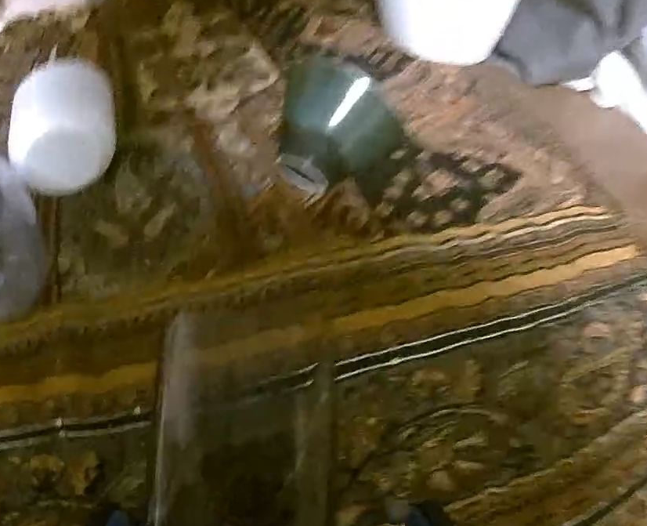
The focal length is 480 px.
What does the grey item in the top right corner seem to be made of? It looks like it is made of soft fabric.
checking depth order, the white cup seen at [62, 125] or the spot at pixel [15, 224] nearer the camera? The spot at pixel [15, 224]
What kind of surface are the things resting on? A patterned rug
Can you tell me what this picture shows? A somewhat blurry view down onto an ornate patterned rug, with a shiny dark green cup or bowl on its side, white cup-like objects nearby, and some grey and white cloth in a corner.
